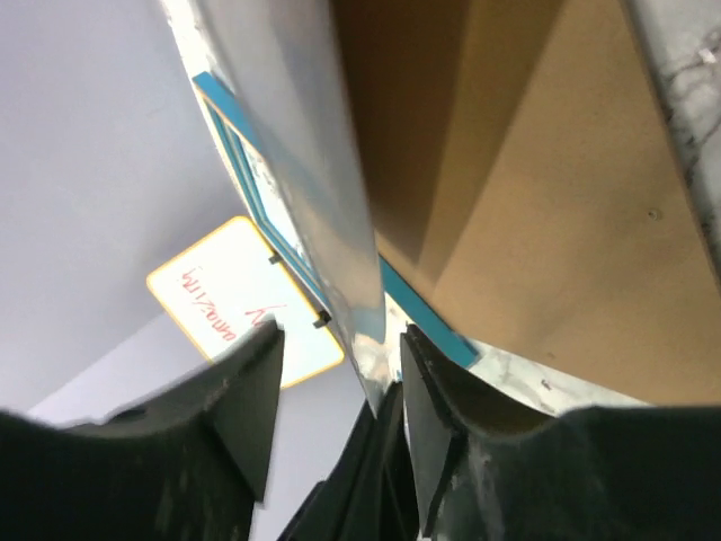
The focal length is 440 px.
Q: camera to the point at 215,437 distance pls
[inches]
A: about 3.2 in
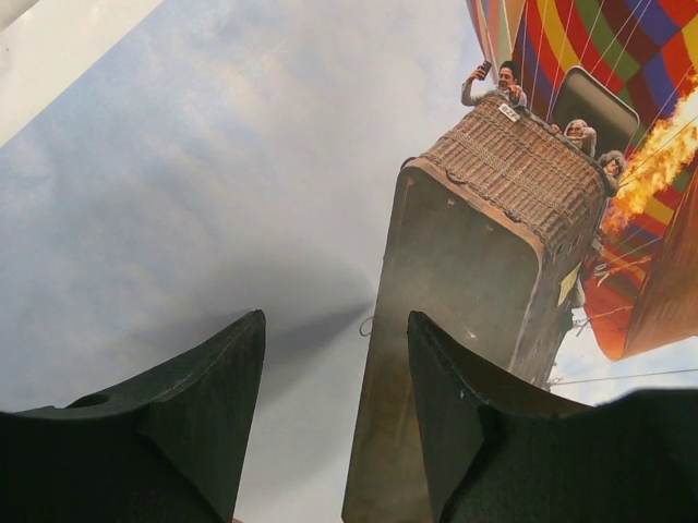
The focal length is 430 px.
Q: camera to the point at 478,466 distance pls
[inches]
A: about 2.6 in
